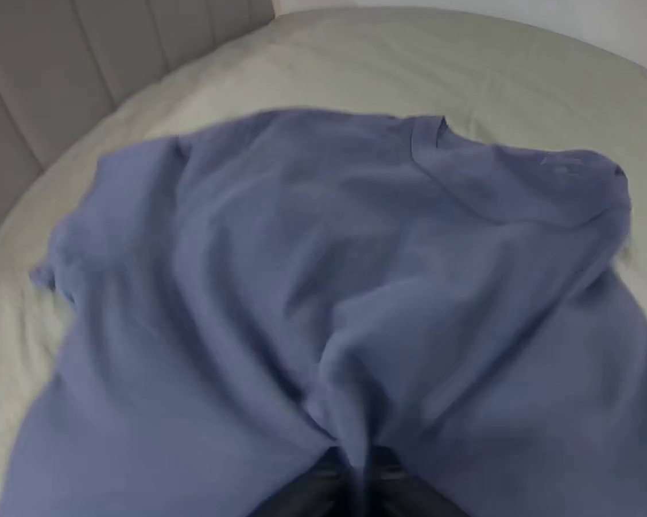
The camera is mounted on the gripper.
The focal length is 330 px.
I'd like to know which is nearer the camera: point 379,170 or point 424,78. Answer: point 379,170
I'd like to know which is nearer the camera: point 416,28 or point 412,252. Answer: point 412,252
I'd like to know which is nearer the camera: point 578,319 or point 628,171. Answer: point 578,319
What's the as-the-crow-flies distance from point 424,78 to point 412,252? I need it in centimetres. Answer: 25.8 centimeters
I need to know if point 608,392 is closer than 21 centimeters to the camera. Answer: yep
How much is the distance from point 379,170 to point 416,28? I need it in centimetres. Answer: 49.3 centimeters
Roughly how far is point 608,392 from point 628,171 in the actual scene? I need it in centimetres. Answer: 20.9 centimeters
